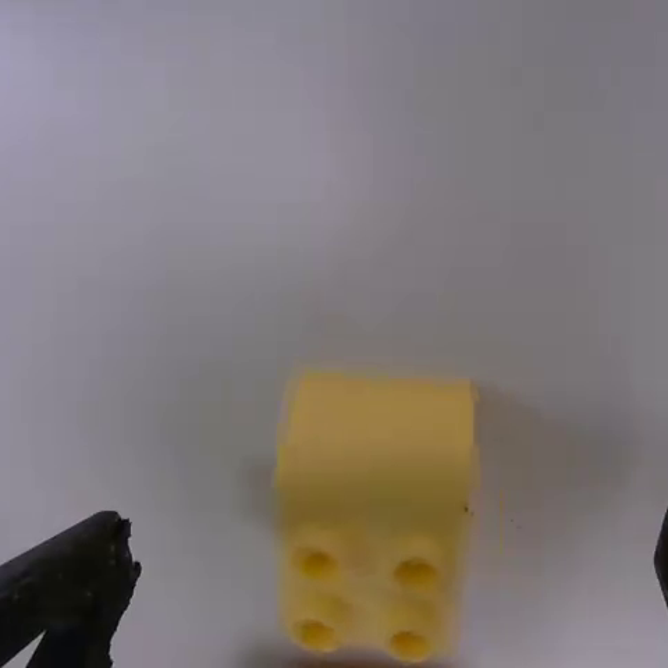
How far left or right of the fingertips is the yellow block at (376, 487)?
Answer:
0.3 cm left
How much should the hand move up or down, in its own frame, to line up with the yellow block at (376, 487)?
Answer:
1.6 cm up
